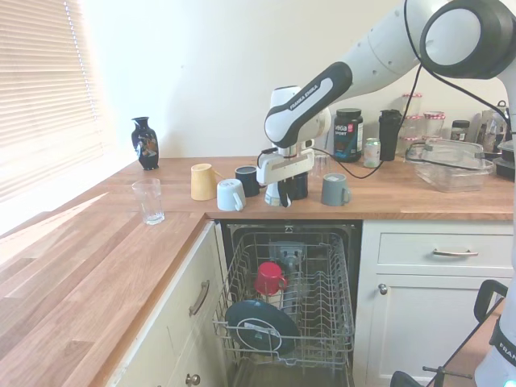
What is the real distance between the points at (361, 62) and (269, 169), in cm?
37.5
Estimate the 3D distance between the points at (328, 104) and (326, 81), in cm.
4.7
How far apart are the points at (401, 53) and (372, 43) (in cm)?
5.6
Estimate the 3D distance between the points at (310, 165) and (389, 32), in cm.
48.0
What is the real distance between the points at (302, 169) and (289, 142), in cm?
23.7
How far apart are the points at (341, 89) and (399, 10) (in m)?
0.153
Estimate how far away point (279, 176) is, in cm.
91.8
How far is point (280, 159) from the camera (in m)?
0.901
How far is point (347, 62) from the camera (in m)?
0.614
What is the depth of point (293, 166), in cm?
94.0
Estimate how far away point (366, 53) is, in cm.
59.3
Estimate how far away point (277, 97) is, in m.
0.833
